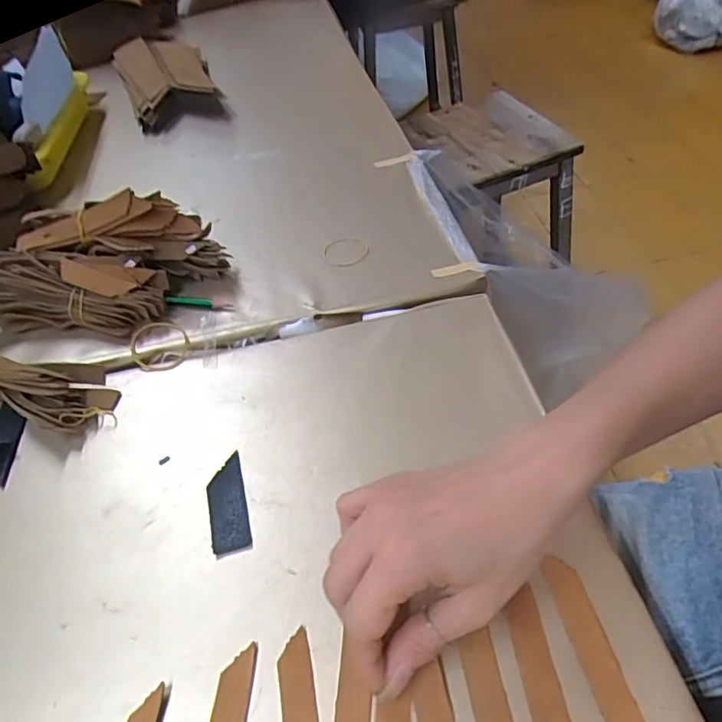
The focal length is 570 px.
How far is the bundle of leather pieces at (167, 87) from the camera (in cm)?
78.4
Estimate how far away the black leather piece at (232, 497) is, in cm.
34.9
